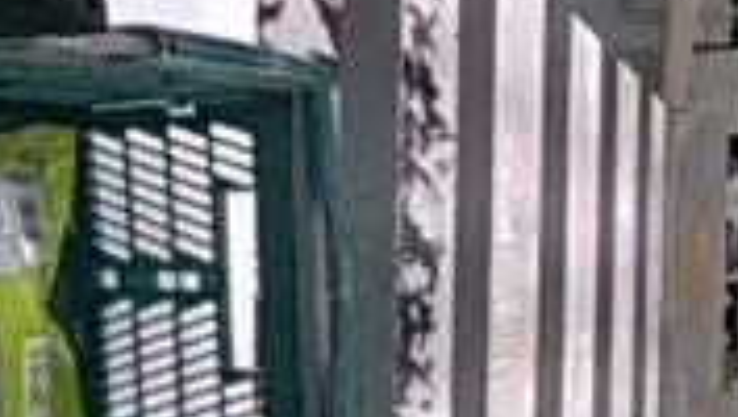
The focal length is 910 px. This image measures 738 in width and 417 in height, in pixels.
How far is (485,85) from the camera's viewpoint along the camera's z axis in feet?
10.218

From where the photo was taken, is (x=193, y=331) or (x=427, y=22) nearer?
(x=193, y=331)

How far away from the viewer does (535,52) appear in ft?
11.814

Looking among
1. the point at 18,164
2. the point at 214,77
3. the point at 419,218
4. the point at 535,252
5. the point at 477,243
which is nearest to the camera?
the point at 214,77

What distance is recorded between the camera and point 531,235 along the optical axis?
356.9 centimetres

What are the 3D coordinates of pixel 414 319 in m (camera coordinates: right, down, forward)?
(0.138, 0.323, 2.612)

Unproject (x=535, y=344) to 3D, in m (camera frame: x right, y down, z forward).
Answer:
(0.682, 0.552, 3.608)

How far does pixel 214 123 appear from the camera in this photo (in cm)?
45.1

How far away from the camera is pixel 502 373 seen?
3245mm

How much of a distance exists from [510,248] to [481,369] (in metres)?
0.503

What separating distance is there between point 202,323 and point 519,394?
3120 mm

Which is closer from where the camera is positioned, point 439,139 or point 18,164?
point 18,164

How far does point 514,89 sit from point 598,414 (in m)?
2.017

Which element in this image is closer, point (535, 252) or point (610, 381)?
point (535, 252)

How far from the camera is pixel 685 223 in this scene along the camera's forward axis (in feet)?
21.383

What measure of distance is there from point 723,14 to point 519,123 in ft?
12.658

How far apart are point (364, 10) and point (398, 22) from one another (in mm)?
197

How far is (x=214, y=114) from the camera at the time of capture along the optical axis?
451 millimetres

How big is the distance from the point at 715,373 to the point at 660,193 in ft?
6.746

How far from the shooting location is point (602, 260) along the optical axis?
4576 millimetres

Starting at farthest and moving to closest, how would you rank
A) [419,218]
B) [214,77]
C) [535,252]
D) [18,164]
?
[535,252], [419,218], [18,164], [214,77]

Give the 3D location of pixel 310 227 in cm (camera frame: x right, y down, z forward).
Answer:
(-2.6, 0.9, 42.5)

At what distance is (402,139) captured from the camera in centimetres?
255.3
